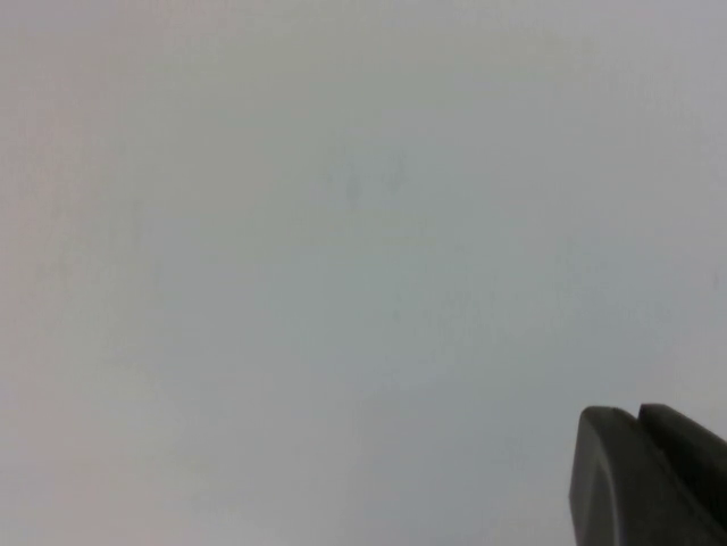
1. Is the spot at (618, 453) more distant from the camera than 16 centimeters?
No
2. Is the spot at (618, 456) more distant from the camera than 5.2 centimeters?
Yes
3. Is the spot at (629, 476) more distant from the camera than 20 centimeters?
No
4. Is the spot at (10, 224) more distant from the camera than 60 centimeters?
No
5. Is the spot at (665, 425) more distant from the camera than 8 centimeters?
Yes
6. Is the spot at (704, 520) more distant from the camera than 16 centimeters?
No
